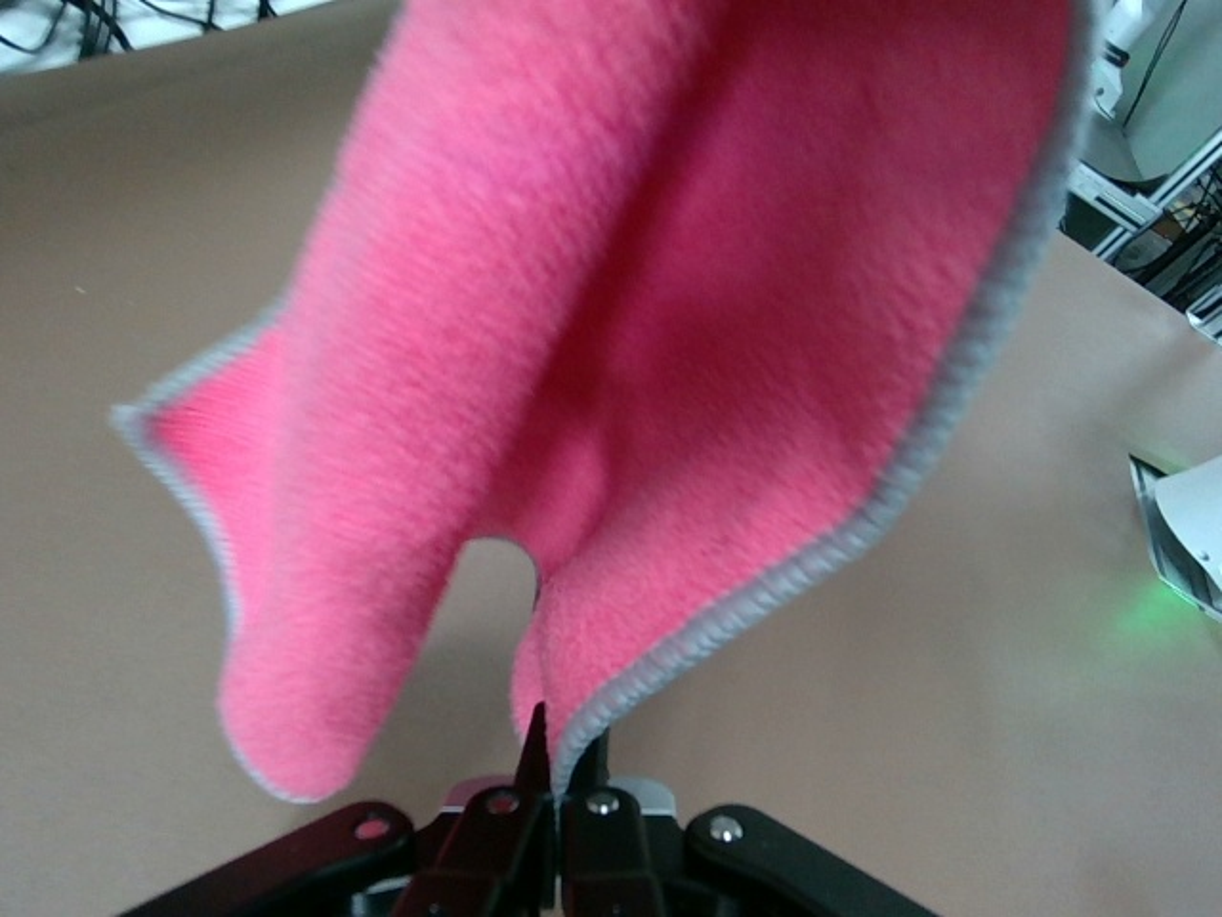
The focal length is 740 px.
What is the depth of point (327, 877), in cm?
9.9
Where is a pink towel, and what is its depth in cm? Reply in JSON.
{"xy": [671, 363], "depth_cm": 12.4}
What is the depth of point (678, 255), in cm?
11.3
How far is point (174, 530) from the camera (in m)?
0.334
